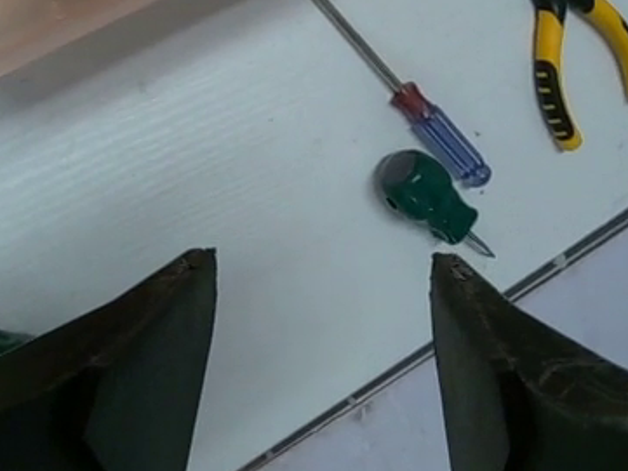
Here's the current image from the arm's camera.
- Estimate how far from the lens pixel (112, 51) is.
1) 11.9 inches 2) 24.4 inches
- 1
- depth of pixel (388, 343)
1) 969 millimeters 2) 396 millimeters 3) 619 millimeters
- 2
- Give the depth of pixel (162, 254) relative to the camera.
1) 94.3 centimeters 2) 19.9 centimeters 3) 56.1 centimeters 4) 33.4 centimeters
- 4
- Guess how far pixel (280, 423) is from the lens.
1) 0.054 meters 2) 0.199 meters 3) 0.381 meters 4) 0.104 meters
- 3
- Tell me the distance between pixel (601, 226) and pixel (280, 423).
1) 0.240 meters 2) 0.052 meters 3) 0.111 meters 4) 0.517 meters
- 1
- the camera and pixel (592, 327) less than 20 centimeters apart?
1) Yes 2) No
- 2
